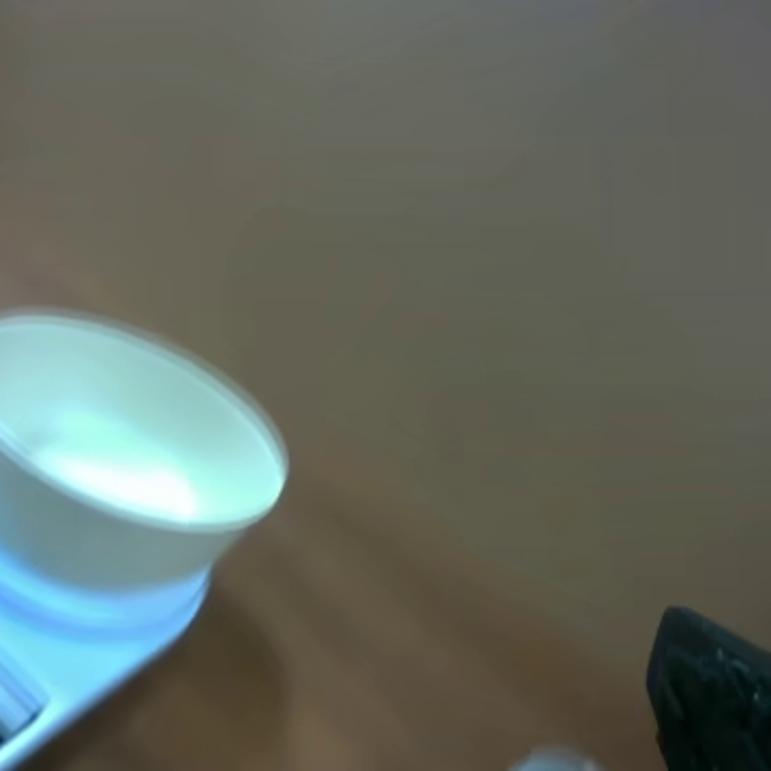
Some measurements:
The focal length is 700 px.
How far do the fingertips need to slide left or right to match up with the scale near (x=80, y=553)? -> From here, 10.0 centimetres left.
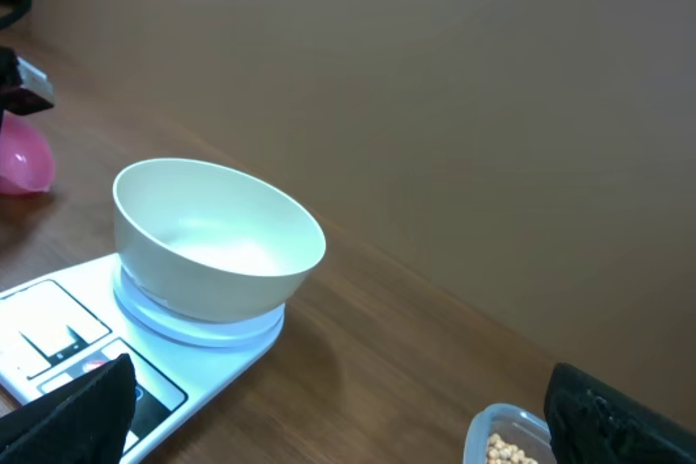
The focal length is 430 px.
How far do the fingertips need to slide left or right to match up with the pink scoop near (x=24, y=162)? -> From here, 30.8 centimetres left.
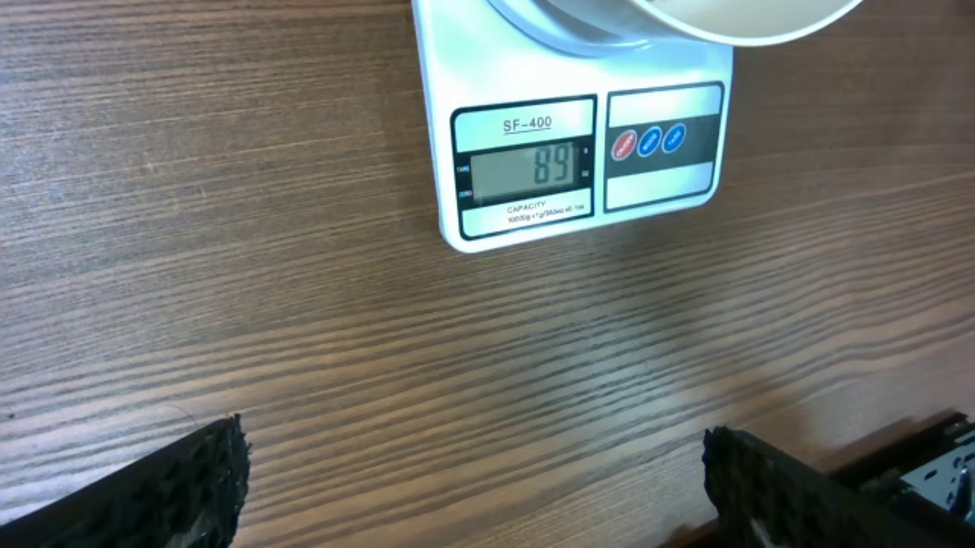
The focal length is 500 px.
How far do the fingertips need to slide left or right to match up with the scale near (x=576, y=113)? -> From here, 3.9 centimetres right.
